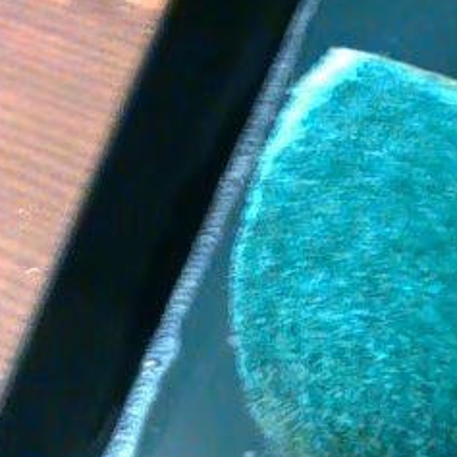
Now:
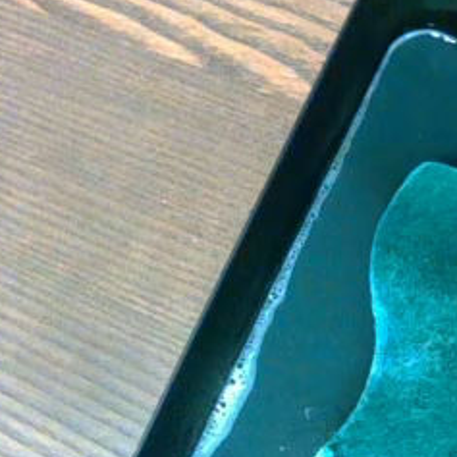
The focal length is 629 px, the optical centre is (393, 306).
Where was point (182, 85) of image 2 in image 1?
[39, 33]
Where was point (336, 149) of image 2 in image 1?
[244, 119]
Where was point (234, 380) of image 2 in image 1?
out of view
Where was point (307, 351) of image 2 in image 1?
[207, 448]
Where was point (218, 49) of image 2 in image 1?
out of view
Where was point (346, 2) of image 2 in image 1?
out of view
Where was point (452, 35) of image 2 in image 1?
out of view
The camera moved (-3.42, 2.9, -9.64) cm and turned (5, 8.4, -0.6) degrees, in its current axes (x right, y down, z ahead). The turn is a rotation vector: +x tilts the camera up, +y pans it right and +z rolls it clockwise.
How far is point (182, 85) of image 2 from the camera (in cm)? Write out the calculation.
Match in image 1: (39, 33)
Lens distortion: too large to triangulate
Depth by eye ~ 25.8 cm
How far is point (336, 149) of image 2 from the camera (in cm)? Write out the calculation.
Match in image 1: (244, 119)
Lens distortion: small
Corrected for the turn = (244, 119) rotated by (-5, -8.4, 0.6) degrees = (149, 168)
Shift in x = 149 - 336 = -187 px
Pixels from centre = 149 - 393 = -244 px
Depth = (focal length * move right - pixels from centre * move ahead) / shift = (629 * (-3.42) - (-244) * (-9.64)) / (-187) = (-2151.18 - 2352.16) / (-187) = -4503.34 / (-187) = 24.1 cm
